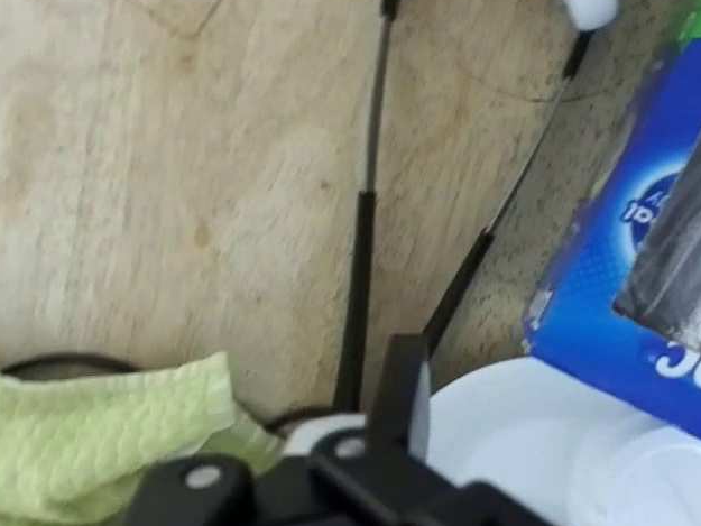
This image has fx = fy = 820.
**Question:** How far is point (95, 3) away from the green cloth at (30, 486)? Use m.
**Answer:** 0.220 meters

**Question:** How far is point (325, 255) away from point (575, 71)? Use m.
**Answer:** 0.143 meters

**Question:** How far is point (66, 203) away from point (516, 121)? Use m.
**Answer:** 0.216 meters

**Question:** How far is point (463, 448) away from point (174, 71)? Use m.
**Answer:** 0.217 meters

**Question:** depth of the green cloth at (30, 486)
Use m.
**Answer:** 0.403 meters

